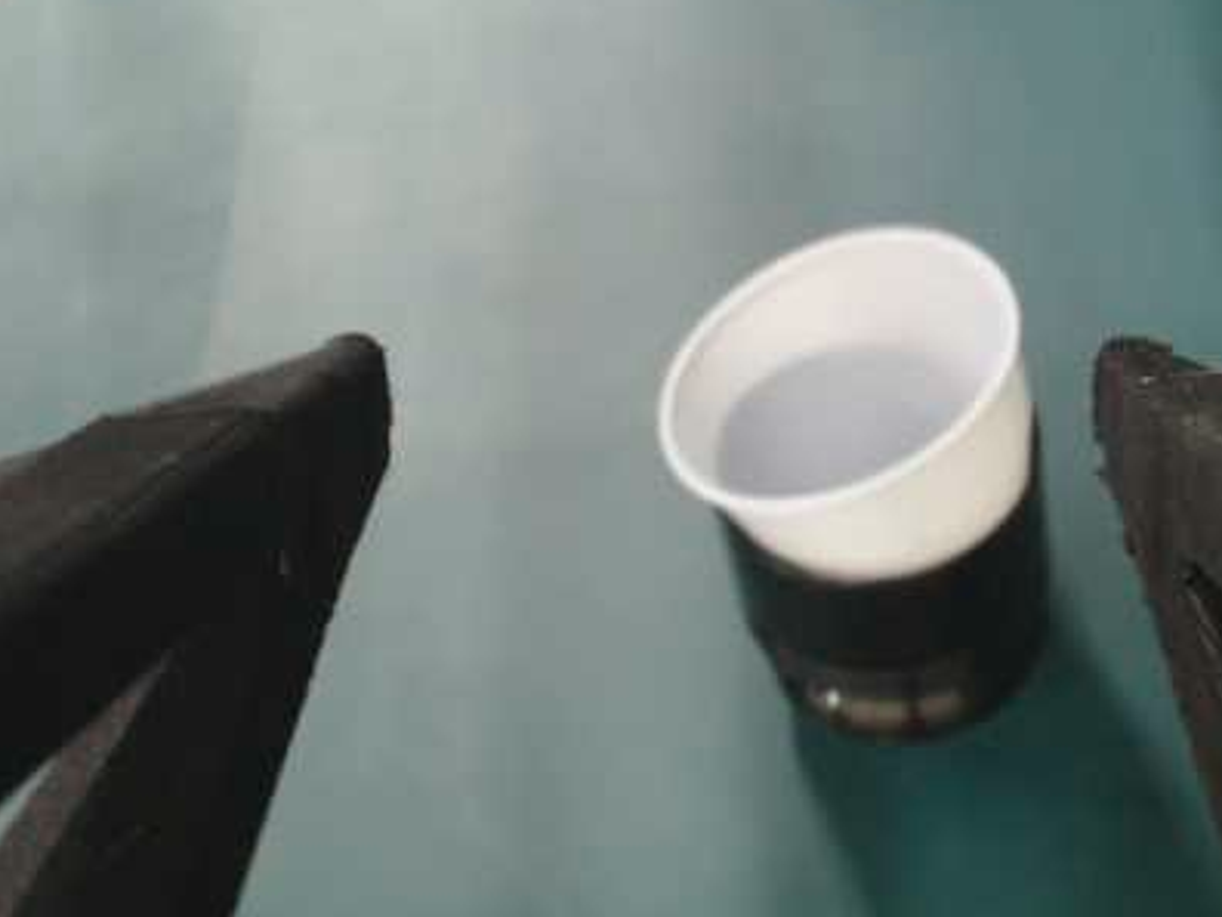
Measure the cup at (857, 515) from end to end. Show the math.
True size ≈ 11.1 cm
Edge pixels: (822, 241), (886, 737)
Size in the image = sqrt((886 - 822)^2 + (737 - 241)^2) = 500 px
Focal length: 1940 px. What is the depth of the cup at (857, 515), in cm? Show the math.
Depth = focal length * true size / size in the image = 1940 * 11.1 / 500 = 43.1 cm
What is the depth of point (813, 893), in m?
0.414
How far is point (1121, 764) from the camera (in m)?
0.426
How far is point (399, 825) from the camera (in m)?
0.441
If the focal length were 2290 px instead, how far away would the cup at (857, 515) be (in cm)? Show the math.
Depth = focal length * true size / size in the image = 2290 * 11.1 / 500 = 50.8 cm
